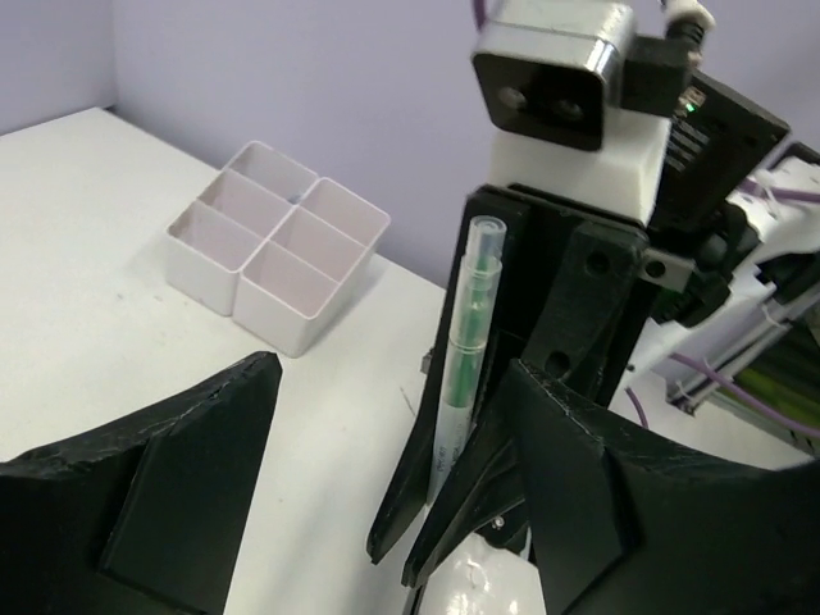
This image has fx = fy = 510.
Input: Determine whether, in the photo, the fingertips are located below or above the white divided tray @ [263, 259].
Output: below
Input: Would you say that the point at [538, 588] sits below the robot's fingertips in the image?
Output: yes
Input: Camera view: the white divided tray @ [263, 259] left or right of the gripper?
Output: left
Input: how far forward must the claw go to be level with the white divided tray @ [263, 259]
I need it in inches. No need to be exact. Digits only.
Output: 12
